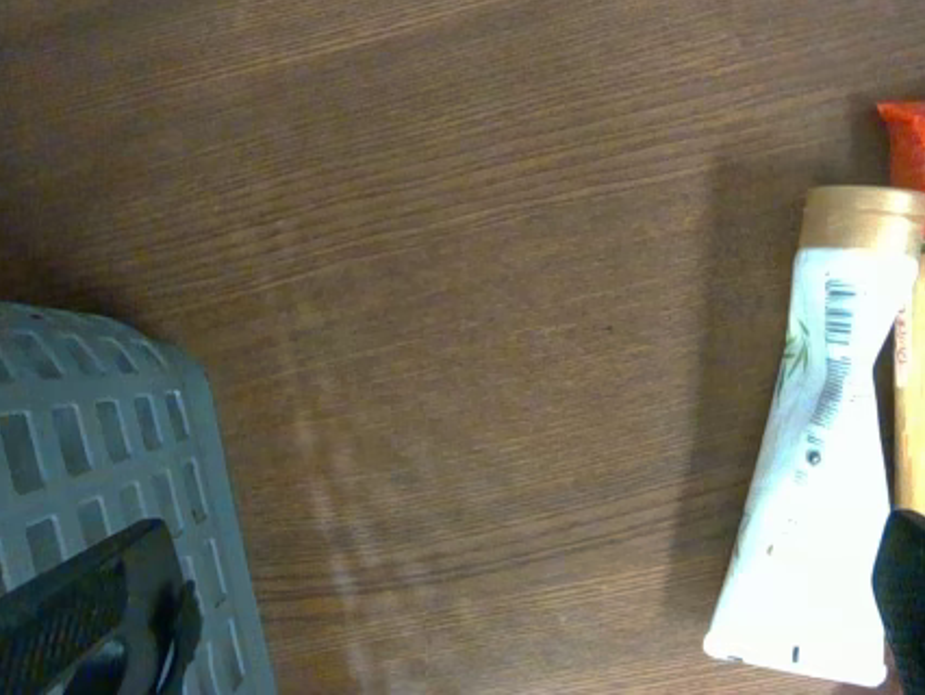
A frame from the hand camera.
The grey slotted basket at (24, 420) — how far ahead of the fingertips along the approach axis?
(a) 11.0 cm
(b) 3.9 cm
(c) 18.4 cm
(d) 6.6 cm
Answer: a
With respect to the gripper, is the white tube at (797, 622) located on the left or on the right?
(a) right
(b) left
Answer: a
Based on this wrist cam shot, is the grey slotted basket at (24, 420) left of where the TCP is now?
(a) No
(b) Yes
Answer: b
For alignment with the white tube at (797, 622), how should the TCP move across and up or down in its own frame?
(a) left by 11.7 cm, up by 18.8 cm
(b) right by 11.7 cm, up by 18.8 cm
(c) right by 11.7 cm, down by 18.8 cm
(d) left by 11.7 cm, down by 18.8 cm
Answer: c
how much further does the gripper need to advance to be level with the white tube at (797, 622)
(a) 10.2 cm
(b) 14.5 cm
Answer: b
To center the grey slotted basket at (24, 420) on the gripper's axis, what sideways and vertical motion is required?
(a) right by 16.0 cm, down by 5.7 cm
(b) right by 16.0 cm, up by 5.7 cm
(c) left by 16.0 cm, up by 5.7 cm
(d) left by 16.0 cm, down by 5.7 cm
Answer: d
